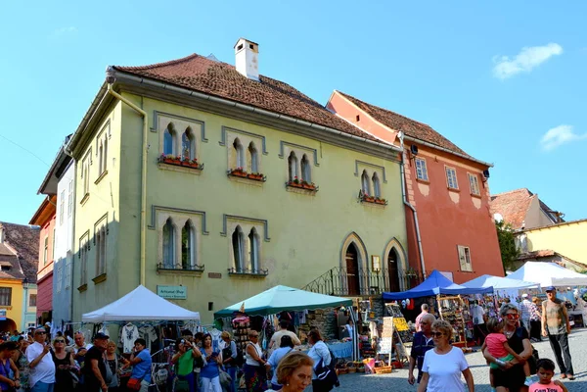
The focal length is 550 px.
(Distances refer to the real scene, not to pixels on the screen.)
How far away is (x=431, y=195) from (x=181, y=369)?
17.0 m

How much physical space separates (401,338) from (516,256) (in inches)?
957

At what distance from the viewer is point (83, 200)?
19.8 meters

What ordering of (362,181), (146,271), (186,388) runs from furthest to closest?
1. (362,181)
2. (146,271)
3. (186,388)

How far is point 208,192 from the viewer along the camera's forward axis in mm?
17281

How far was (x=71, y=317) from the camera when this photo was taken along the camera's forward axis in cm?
1989

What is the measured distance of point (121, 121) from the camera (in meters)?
16.0

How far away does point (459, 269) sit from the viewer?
24.5m

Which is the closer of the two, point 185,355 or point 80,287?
point 185,355

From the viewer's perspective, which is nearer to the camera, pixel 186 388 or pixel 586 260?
pixel 186 388

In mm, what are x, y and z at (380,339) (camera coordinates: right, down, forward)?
(2466, 4083, 15758)

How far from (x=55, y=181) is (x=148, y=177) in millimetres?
11802

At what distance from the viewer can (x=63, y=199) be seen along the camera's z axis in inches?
934

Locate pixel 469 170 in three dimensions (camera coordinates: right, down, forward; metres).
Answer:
(8.70, -1.28, 27.41)

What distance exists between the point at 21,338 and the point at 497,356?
12.5m

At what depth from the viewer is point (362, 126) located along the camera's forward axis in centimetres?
2517

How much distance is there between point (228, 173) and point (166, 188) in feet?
7.39

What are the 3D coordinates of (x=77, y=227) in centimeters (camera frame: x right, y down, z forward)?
(-806, 119, 2067)

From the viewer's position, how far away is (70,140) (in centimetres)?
2053

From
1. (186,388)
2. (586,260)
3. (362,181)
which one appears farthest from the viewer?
(586,260)

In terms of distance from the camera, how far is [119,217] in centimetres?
1548

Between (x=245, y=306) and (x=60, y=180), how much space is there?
1456 centimetres

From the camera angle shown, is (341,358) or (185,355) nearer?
(185,355)
